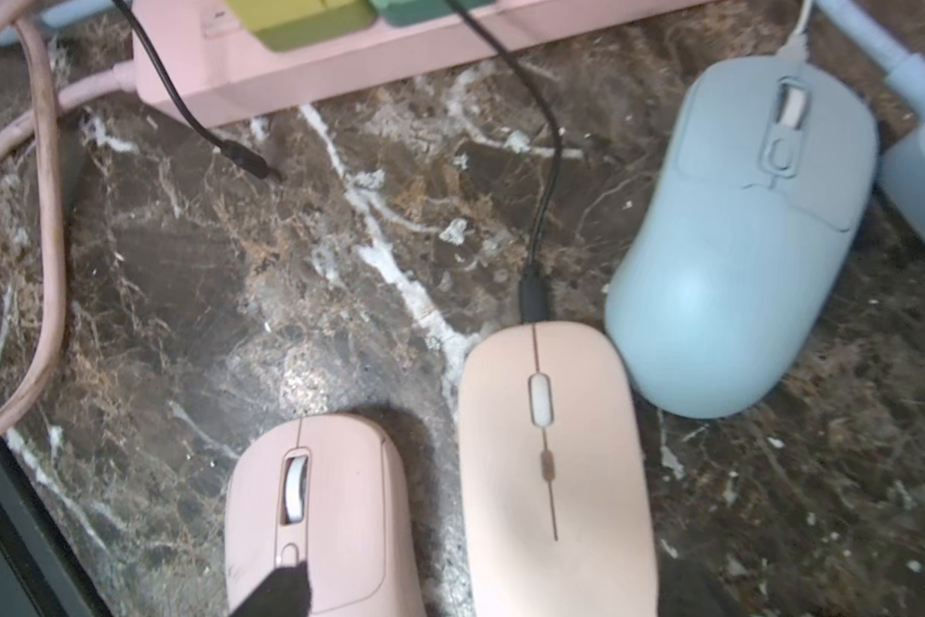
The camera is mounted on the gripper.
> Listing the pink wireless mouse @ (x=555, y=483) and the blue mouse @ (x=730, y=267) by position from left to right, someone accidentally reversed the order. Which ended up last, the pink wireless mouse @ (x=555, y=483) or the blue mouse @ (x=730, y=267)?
the pink wireless mouse
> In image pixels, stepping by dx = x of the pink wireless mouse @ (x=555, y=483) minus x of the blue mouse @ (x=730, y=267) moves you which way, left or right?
left
